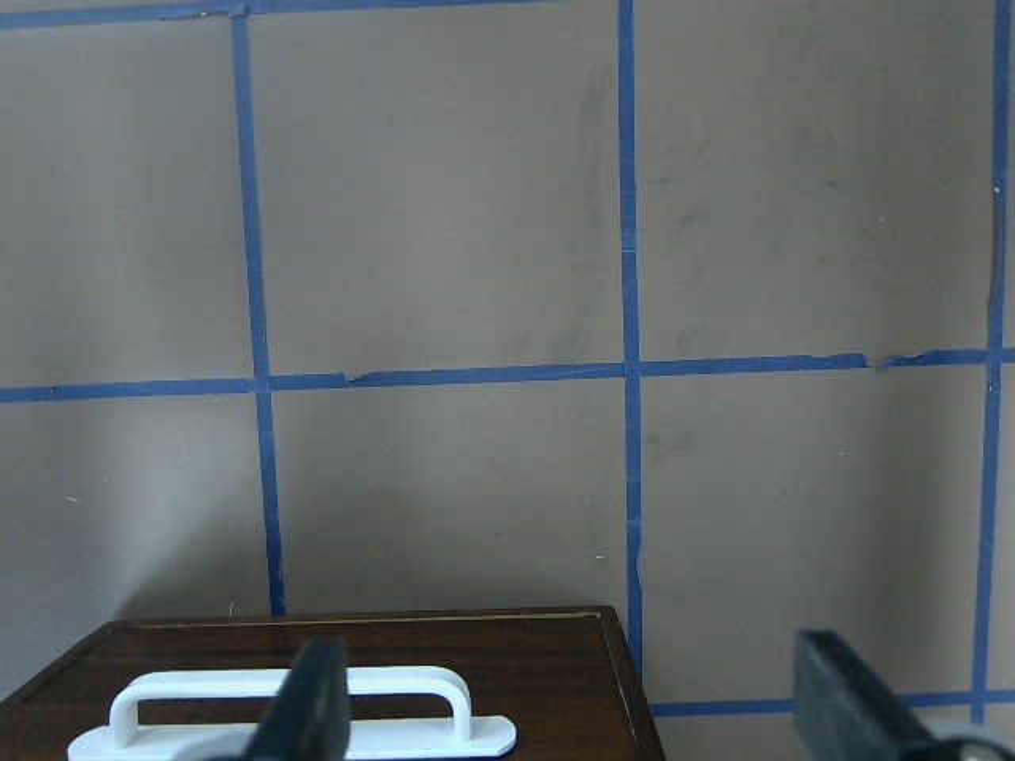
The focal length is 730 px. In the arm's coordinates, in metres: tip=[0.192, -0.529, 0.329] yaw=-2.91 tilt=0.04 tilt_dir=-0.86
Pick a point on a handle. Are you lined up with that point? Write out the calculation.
Handle: at (375, 680)
Going straight down, the gripper lands at: (538, 437)
Offset right in the picture: about -0.078 m
Offset up in the picture: about -0.087 m
Picture right, in the arm's axes = (cos(yaw), sin(yaw)) = (cos(-2.91), sin(-2.91)) = (-0.973, -0.230)
Picture up, in the arm's axes = (-sin(yaw), cos(yaw)) = (0.230, -0.973)
Move = offset right * picture right + offset up * picture up = -0.078 * (-0.973, -0.230) + (-0.087) * (0.230, -0.973) = (0.056, 0.103) m
Target = tip + move = (0.192, -0.529) + (0.056, 0.103) = (0.248, -0.426) m
Distance to move = sqrt(0.056^2 + 0.103^2) = 0.117 m
Lined up (within 0.02 m)? 0.117 >= 0.02, so no
